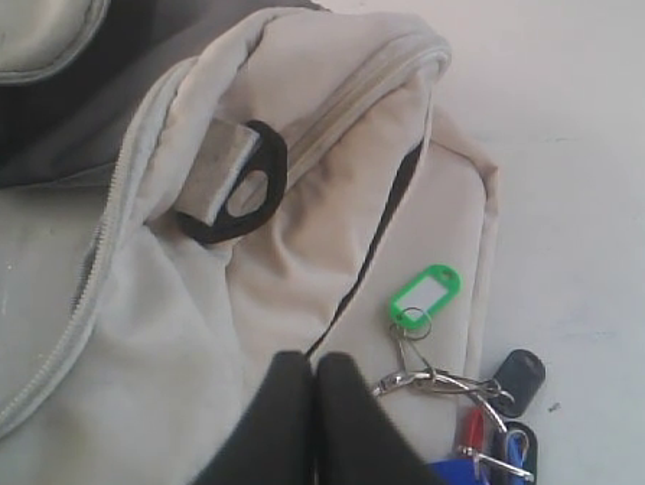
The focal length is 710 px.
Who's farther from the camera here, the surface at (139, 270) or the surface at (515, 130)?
the surface at (515, 130)

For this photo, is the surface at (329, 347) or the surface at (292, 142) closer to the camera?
the surface at (292, 142)

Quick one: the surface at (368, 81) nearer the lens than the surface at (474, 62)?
yes

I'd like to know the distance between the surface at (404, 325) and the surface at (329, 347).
41 mm

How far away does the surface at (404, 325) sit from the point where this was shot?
374 mm

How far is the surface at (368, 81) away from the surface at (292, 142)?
37 mm

